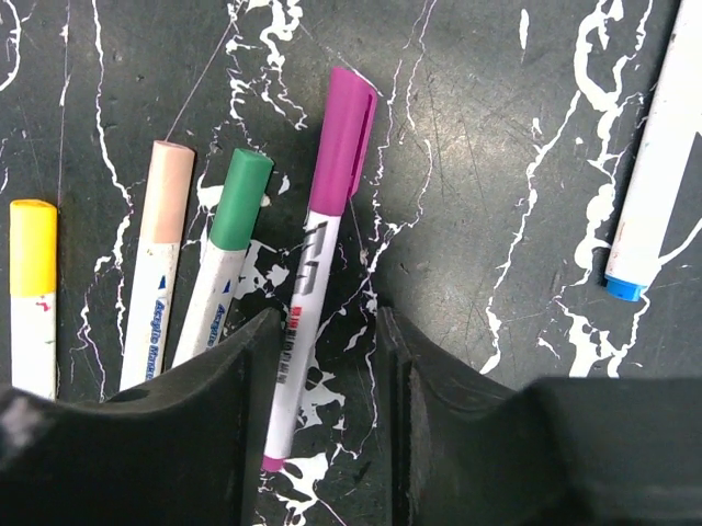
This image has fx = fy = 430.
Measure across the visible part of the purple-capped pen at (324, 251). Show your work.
Real size ≈ 12.7 cm
Opposite edges: (287, 457), (356, 74)
Size in the image = √((356 - 287)² + (457 - 74)²) = 389 px
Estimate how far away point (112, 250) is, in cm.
14.5
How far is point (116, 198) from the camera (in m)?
0.140
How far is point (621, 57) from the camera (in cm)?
12.8
